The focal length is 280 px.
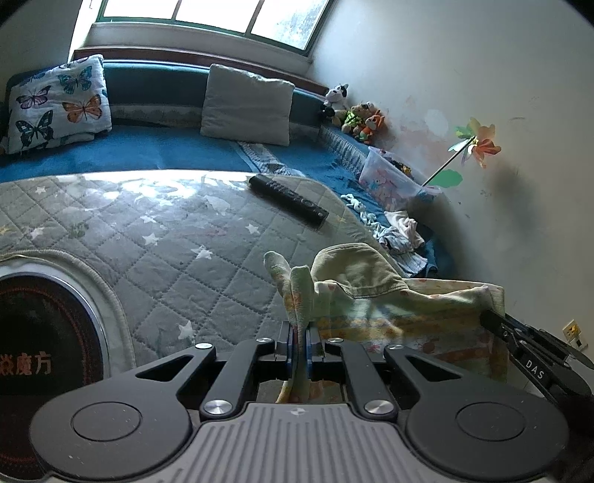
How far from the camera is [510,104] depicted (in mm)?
958

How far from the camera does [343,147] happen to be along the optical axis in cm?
175.3

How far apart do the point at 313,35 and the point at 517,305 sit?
2860 millimetres

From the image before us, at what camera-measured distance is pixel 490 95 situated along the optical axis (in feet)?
3.41

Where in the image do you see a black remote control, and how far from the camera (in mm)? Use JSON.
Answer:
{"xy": [288, 201], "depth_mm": 498}

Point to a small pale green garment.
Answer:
(375,294)

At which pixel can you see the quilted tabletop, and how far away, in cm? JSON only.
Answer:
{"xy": [156, 238], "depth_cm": 32.7}

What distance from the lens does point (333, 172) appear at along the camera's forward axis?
1.61 m

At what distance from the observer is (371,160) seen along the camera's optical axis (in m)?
1.48

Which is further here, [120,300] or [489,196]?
[489,196]

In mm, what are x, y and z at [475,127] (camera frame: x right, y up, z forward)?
(887, 673, 1061)

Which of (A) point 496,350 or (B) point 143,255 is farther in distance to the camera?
(B) point 143,255

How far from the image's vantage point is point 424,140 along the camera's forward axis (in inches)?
58.02

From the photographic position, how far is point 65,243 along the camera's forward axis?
0.830 feet

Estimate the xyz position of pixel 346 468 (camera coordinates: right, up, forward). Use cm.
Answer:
(0.9, -4.0, 4.1)

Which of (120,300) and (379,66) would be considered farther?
(379,66)

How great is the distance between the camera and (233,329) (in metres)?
0.28

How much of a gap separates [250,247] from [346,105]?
2.00 metres

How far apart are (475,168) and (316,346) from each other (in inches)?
61.60

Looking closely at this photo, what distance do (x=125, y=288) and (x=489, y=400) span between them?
31.6 cm
